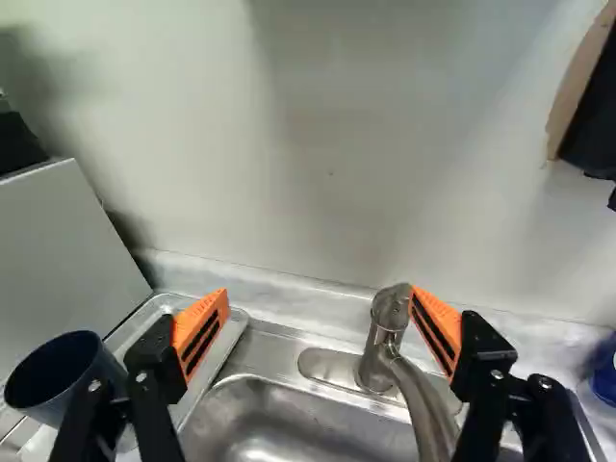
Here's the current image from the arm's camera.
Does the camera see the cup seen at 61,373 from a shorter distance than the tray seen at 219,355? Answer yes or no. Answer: yes
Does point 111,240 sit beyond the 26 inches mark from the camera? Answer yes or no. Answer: no
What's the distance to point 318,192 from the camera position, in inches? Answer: 13.4 inches
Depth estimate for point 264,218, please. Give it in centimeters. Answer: 39.4 centimeters
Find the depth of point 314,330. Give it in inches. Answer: 18.1 inches
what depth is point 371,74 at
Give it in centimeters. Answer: 24.7 centimeters
